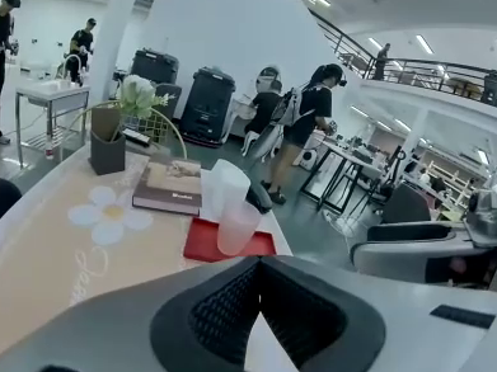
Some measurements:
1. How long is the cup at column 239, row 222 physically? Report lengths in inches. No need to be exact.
4
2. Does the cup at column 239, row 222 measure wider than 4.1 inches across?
no
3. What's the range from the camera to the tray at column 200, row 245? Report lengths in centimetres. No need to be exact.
36
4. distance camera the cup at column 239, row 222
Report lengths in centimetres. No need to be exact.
35
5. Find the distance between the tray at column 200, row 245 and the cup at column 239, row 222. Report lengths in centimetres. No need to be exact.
10
